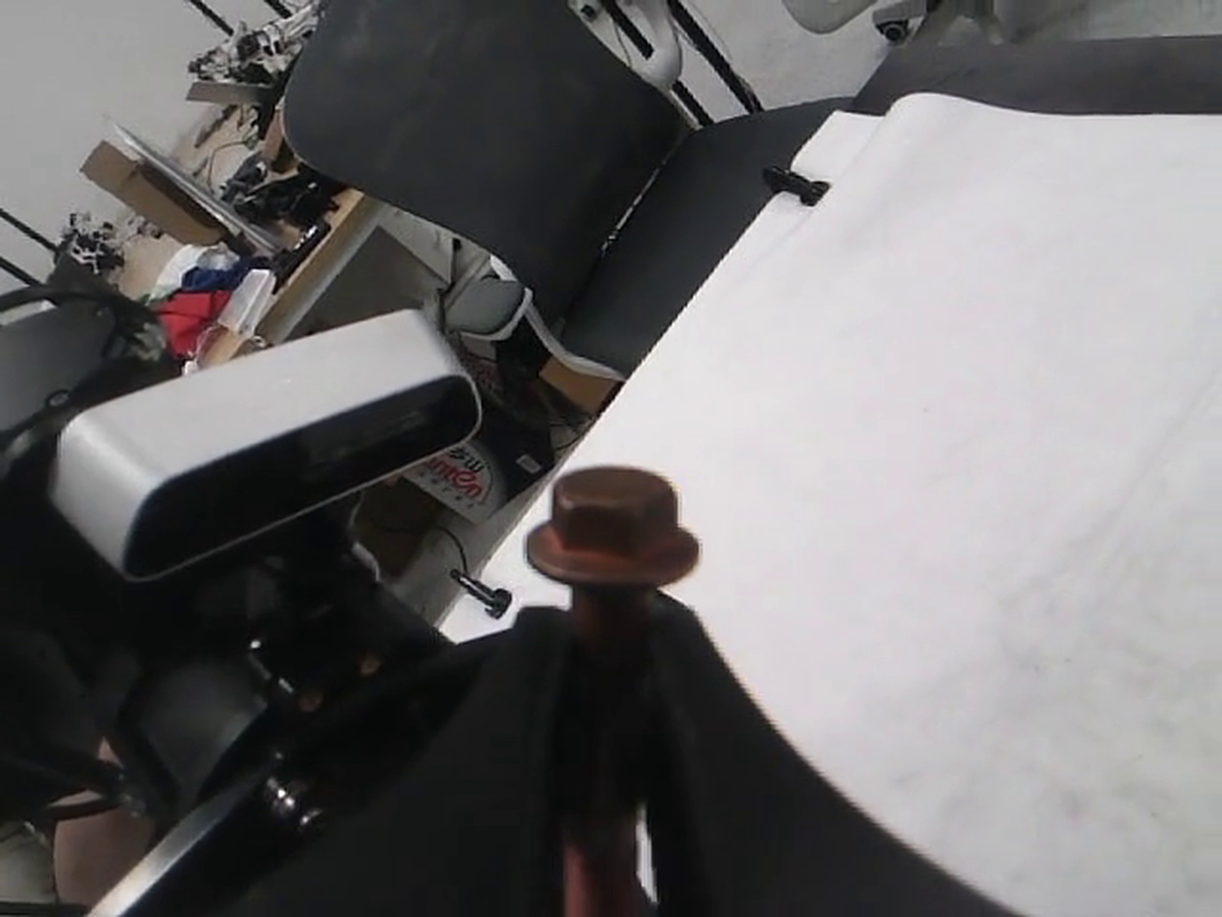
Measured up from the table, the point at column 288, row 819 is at 31 centimeters.
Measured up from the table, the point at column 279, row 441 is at 35 centimeters.
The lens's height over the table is 41 centimeters.
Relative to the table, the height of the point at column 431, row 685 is 30 centimeters.
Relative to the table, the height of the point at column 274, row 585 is 32 centimeters.
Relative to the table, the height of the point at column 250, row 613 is 32 centimeters.
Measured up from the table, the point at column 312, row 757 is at 31 centimeters.
